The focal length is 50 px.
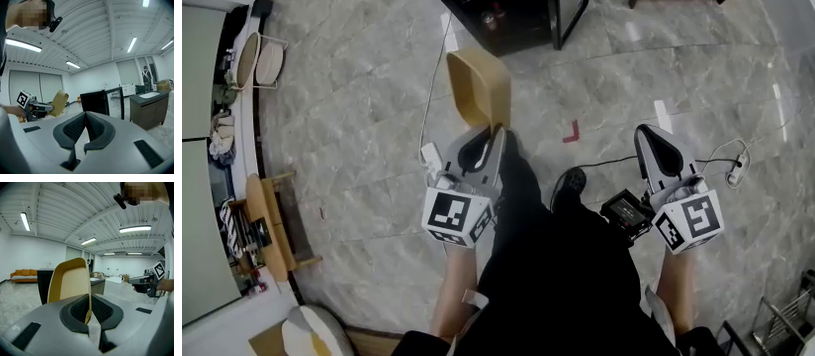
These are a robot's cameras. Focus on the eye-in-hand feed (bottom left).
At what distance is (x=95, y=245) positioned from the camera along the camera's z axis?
364.5 centimetres

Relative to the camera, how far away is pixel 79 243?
3946 mm

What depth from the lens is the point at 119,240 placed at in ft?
7.740

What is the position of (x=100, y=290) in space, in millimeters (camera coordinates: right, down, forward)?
(396, 663, 1468)

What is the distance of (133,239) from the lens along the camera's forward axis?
181.7cm

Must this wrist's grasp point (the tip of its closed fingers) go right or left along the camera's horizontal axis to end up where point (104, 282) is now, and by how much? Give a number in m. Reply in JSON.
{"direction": "right", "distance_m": 0.546}

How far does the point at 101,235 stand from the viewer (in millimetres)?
2526

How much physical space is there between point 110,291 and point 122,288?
3.597 feet

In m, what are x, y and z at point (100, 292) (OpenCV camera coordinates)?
(0.404, 0.730, 1.490)

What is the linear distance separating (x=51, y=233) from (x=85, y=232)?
6.760 feet

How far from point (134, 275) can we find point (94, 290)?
4615 mm

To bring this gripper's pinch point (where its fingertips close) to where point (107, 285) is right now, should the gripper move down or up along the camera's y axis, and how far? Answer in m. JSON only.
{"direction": "down", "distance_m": 0.686}

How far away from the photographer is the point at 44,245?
2.559 meters

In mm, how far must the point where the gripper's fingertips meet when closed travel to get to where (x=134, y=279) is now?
224

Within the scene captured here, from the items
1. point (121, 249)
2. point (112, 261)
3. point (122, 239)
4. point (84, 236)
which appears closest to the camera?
point (122, 239)

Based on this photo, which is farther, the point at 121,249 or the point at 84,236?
the point at 121,249

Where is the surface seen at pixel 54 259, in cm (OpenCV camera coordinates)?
(-214.8, -61.5, 307.2)

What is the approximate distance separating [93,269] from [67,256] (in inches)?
107.14

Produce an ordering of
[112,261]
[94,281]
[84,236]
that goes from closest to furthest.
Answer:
1. [94,281]
2. [84,236]
3. [112,261]

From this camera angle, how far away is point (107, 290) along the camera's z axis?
85.28 inches

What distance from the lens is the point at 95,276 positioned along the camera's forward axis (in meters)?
1.780

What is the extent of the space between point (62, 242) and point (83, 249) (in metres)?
1.933

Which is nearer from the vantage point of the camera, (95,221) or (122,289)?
(95,221)

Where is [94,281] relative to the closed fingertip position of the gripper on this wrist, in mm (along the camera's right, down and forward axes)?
(176, 272, 1196)

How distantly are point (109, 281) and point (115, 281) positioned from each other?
0.979 feet

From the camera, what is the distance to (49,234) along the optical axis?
2390mm

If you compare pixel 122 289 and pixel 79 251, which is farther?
pixel 79 251
